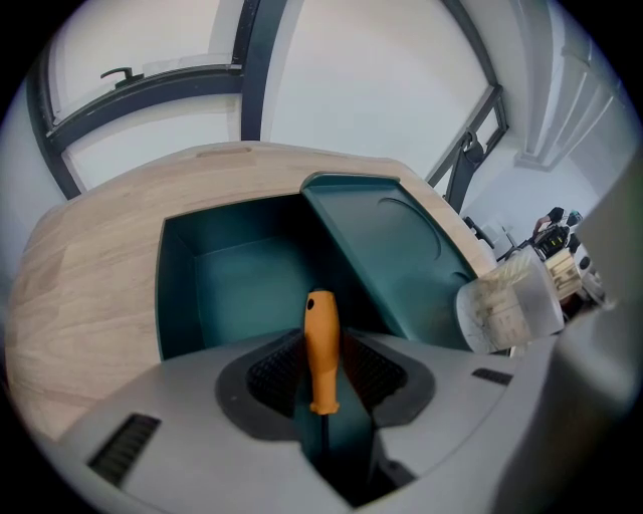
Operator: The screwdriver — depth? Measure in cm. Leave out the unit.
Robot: 9.7
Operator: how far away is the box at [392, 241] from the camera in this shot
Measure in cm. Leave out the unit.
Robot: 11.2
